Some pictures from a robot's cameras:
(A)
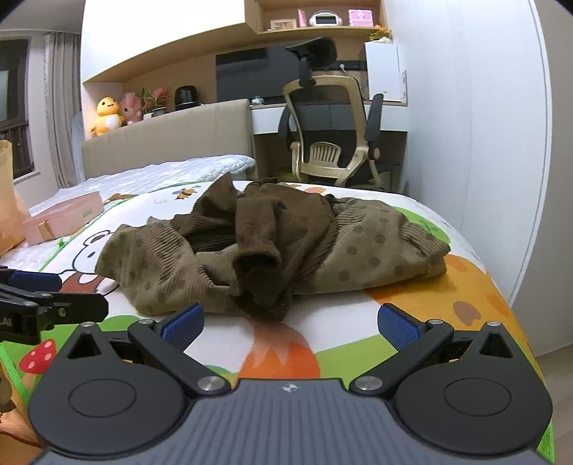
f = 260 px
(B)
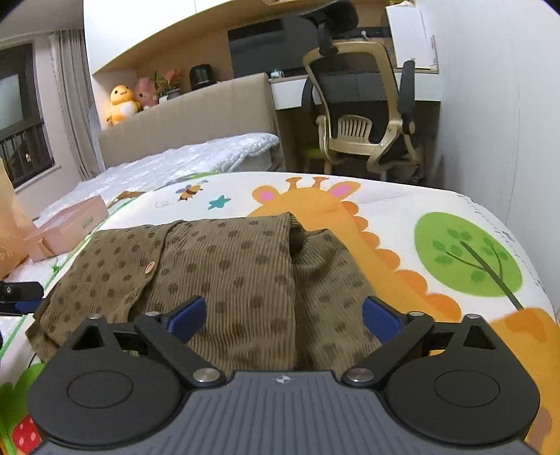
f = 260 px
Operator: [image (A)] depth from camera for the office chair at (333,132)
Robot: 1313 mm
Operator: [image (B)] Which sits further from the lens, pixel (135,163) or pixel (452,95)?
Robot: pixel (135,163)
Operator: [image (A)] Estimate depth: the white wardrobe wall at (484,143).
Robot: 577 mm
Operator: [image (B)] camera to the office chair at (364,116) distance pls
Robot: 1023 mm
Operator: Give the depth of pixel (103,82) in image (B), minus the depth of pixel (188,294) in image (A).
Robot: 1224 mm
